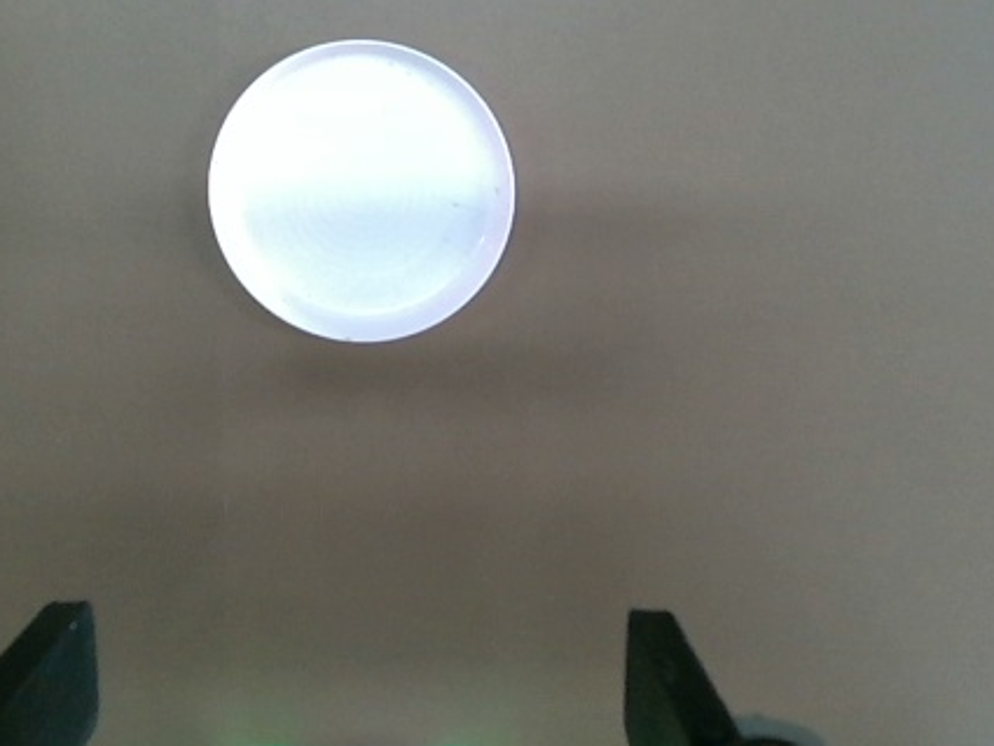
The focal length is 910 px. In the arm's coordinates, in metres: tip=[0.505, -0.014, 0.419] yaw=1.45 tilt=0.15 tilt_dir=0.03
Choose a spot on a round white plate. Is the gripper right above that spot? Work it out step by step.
Round white plate: at (363, 197)
Going straight down, the gripper lands at: (389, 223)
Offset right in the picture ≈ -0.015 m
Offset up in the picture ≈ 0.016 m
Picture right, in the arm's axes = (cos(yaw), sin(yaw)) = (cos(1.45), sin(1.45)) = (0.121, 0.993)
Picture up, in the arm's axes = (-sin(yaw), cos(yaw)) = (-0.993, 0.121)
Move = offset right × picture right + offset up × picture up = -0.015 × (0.121, 0.993) + 0.016 × (-0.993, 0.121) = (-0.018, -0.013) m
Goal = tip + move = (0.505, -0.014) + (-0.018, -0.013) = (0.487, -0.027) m
Length of the move = √((-0.018)² + (-0.013)²) = 0.022 m
Lined up (within 0.02 m)? 0.022 ≥ 0.02, so no
